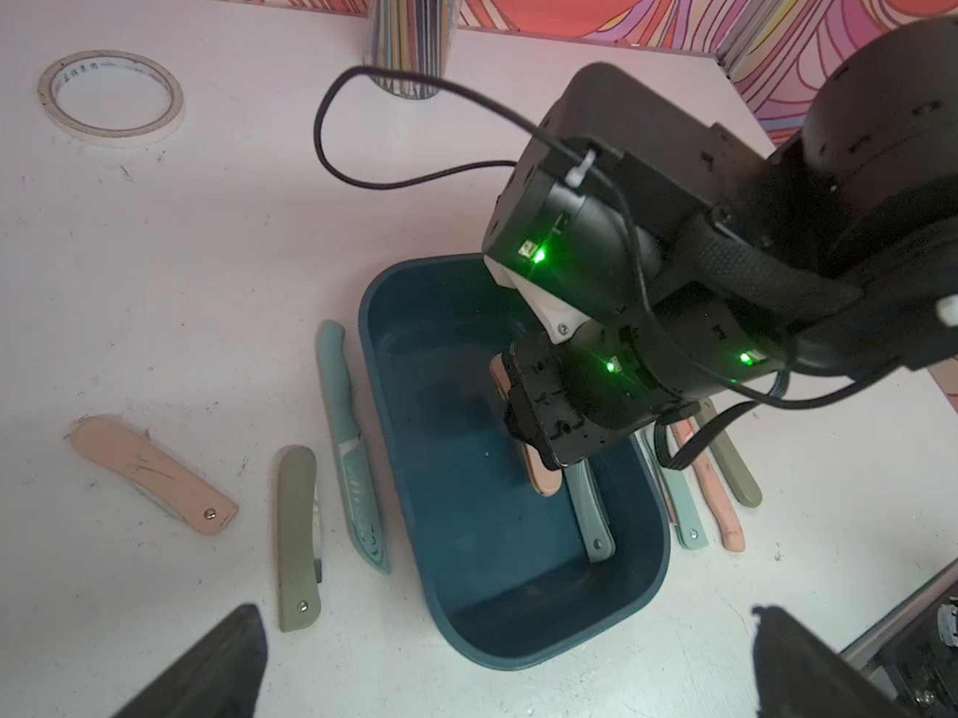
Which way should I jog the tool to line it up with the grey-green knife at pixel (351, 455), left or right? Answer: From what I can see, left.
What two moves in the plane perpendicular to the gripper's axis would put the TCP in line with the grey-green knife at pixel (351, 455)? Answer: Move the gripper 9.9 cm to the left and 11.3 cm down.
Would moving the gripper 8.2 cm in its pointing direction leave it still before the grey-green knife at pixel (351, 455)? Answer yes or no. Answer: yes
